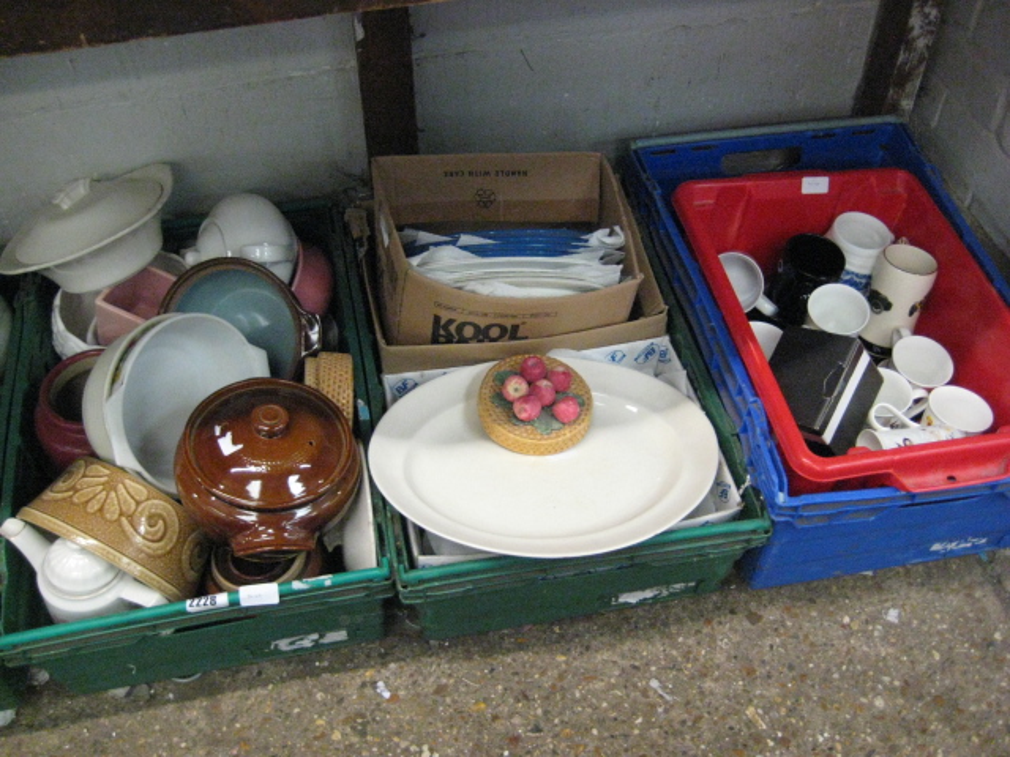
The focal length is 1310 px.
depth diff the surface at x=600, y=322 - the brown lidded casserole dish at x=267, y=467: 0.21 meters
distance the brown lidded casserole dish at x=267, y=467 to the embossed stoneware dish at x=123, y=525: 0.16 meters
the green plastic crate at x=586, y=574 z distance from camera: 1.43 meters
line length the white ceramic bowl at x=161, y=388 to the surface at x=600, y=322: 0.51 meters
